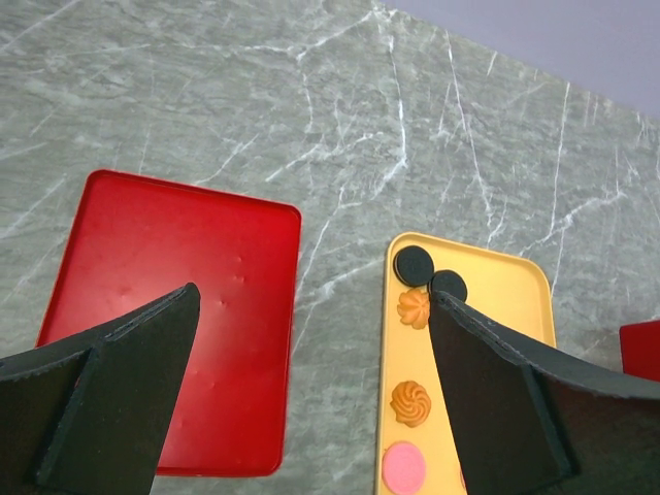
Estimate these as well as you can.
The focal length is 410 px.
> With col = int(2 * x / width), which index would the yellow tray seen at (x=496, y=279) get, column 1 or column 0?
column 1
> Splitting the photo down the middle, which half would be wrong to throw away if the part of the yellow tray seen at (x=496, y=279) is needed, left or right?
right
